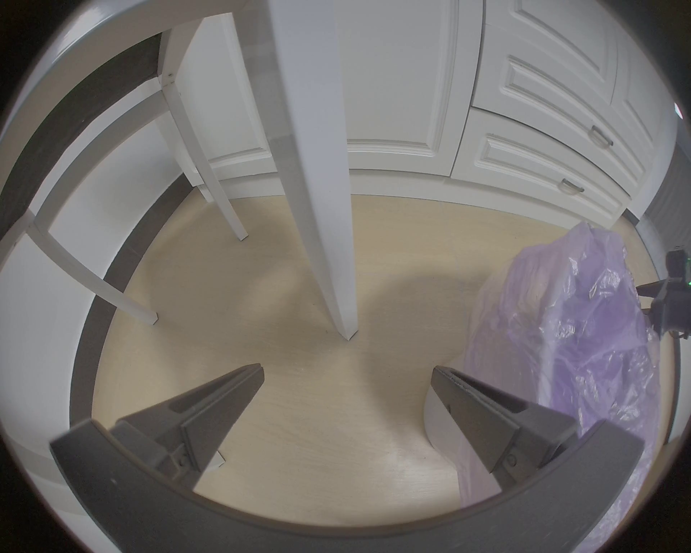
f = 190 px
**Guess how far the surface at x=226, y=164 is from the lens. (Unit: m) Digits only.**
0.431

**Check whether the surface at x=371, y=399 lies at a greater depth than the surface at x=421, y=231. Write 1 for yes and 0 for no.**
0

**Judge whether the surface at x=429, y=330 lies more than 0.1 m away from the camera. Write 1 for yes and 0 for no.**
1

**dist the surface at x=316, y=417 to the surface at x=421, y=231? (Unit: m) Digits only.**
0.433

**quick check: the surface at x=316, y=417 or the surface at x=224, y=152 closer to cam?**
surface at x=316, y=417

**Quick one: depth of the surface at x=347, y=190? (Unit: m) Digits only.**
0.089

